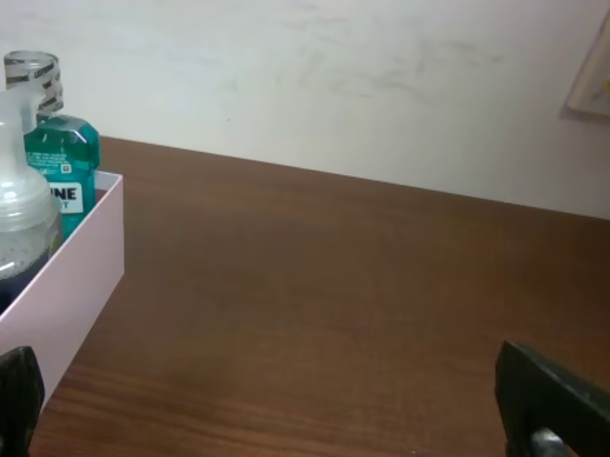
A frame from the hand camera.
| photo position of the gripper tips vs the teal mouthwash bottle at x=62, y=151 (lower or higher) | lower |
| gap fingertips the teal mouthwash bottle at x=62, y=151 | 244 millimeters |
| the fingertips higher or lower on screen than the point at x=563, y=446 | higher |
